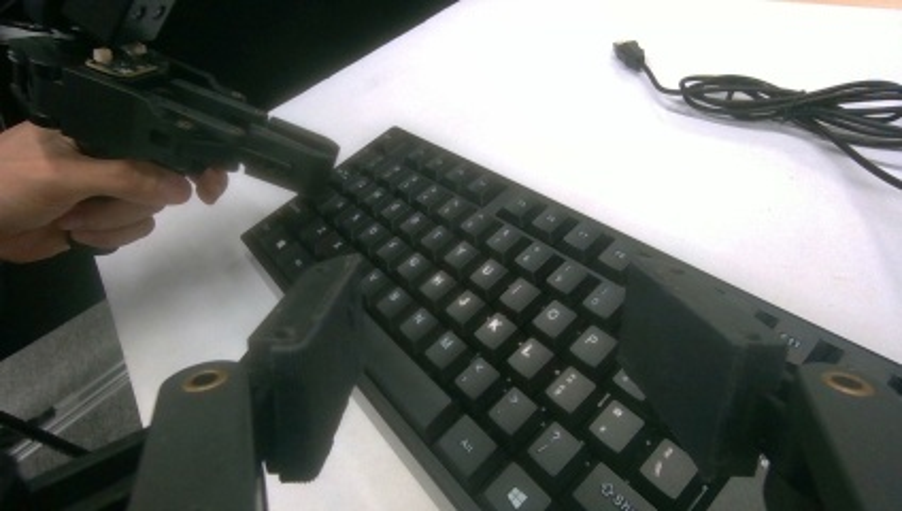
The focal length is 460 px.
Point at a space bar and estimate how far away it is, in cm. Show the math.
Position in the image: (403, 380)
Edges: (387, 399), (417, 369)
Size in pixels = √((417 - 387)² + (399 - 369)²) = 42 px
Real size ≈ 1.6 cm
Distance = focal length · real size / size in pixels = 460 · 1.6 / 42 = 17.5 cm
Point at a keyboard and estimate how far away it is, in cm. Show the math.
Position in the image: (503, 392)
Edges: (407, 446), (653, 249)
Size in pixels = √((653 - 407)² + (446 - 249)²) = 315 px
Real size ≈ 12.6 cm
Distance = focal length · real size / size in pixels = 460 · 12.6 / 315 = 18.4 cm
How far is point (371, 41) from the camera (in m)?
0.516
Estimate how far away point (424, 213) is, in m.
0.251
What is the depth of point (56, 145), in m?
0.220
